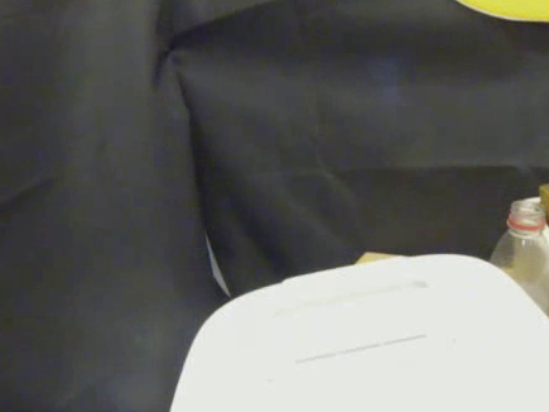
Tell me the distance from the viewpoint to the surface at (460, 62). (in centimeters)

56.8 cm

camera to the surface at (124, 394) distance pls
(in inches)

27.4 in

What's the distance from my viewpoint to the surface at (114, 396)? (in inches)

26.7 in

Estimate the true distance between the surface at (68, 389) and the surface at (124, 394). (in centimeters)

13.2 cm

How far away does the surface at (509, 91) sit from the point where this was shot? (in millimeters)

539 mm

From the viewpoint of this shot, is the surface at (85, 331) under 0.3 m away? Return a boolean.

False

